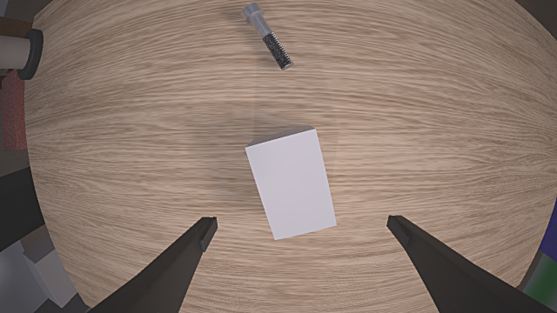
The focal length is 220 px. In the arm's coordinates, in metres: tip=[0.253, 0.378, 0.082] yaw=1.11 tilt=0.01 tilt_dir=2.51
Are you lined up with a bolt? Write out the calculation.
Bolt: at (266, 34)
Where the gripper would land: (298, 185)
Gap right in the image ≈ -0.025 m
Gap up in the image ≈ 0.116 m
Image right, in the arm's axes = (cos(yaw), sin(yaw)) = (cos(1.11), sin(1.11)) = (0.445, 0.896)
Image up, in the arm's axes = (-sin(yaw), cos(yaw)) = (-0.896, 0.445)
Move = gap right × image right + gap up × image up = -0.025 × (0.445, 0.896) + 0.116 × (-0.896, 0.445) = (-0.115, 0.029) m
New position = tip + move = (0.253, 0.378) + (-0.115, 0.029) = (0.138, 0.407) m
Distance to move = √((-0.115)² + 0.029²) = 0.119 m
Lined up (within 0.02 m)? 0.119 ≥ 0.02, so no
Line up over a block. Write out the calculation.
Block: at (291, 182)
Where the gripper would land: (298, 185)
Gap right in the image ≈ -0.005 m
Gap up in the image ≈ 0.003 m
Image right, in the arm's axes = (cos(yaw), sin(yaw)) = (cos(1.11), sin(1.11)) = (0.445, 0.896)
Image up, in the arm's axes = (-sin(yaw), cos(yaw)) = (-0.896, 0.445)
Move = gap right × image right + gap up × image up = -0.005 × (0.445, 0.896) + 0.003 × (-0.896, 0.445) = (-0.005, -0.003) m
New position = tip + move = (0.253, 0.378) + (-0.005, -0.003) = (0.248, 0.375) m
Distance to move = √((-0.005)² + (-0.003)²) = 0.006 m
Lined up before moving (within 0.02 m)? 0.006 < 0.02, so yes
